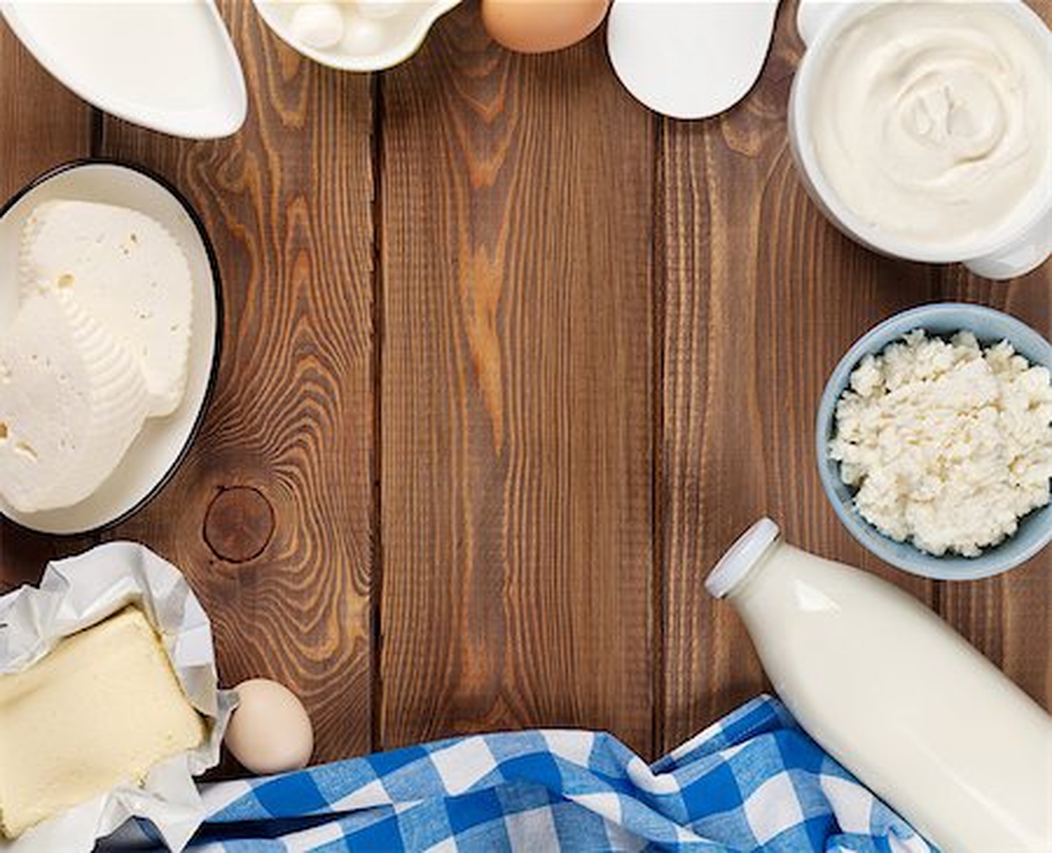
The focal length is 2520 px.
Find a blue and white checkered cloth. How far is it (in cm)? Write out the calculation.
Pixel: (571, 795)
Opposite edges: (206, 802), (873, 795)
Apparent span = √((873 − 206)² + (802 − 795)²) = 667 px
Physical span ≈ 34.5 cm
Depth = focal length × physical span / apparent span = 2520 × 34.5 / 667 = 130.3 cm
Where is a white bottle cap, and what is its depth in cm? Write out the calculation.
Pixel: (742, 557)
Opposite edges: (709, 594), (772, 522)
Apparent span = √((772 − 709)² + (594 − 522)²) = 96 px
Physical span ≈ 4.8 cm
Depth = focal length × physical span / apparent span = 2520 × 4.8 / 96 = 126.0 cm
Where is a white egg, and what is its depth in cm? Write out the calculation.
Pixel: (270, 730)
Opposite edges: (251, 681), (286, 772)
Apparent span = √((286 − 251)² + (772 − 681)²) = 97 px
Physical span ≈ 5.0 cm
Depth = focal length × physical span / apparent span = 2520 × 5.0 / 97 = 129.9 cm
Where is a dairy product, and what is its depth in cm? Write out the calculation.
Pixel: (118, 283)
Opposite edges: (50, 204), (185, 384)
Apparent span = √((185 − 50)² + (384 − 204)²) = 225 px
Physical span ≈ 11.3 cm
Depth = focal length × physical span / apparent span = 2520 × 11.3 / 225 = 126.6 cm
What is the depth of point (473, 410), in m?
1.33
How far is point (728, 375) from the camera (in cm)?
132.2
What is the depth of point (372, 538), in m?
1.33
